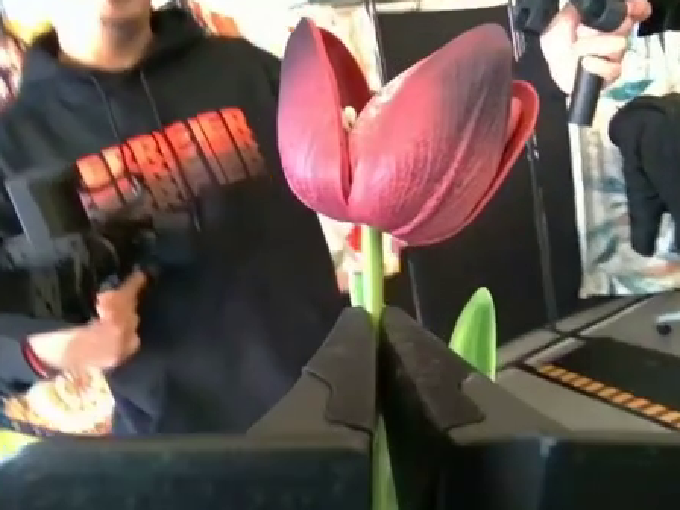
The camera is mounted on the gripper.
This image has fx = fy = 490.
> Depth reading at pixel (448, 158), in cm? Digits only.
10.2
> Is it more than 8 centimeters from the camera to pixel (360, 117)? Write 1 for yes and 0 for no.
1
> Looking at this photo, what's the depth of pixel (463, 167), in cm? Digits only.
10.4
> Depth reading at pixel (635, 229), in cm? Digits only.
234.5
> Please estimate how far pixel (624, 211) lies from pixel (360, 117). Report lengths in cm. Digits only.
304.7
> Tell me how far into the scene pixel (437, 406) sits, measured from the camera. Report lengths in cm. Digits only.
6.6
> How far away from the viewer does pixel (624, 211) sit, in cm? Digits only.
272.8
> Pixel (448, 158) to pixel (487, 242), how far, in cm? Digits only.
256.3
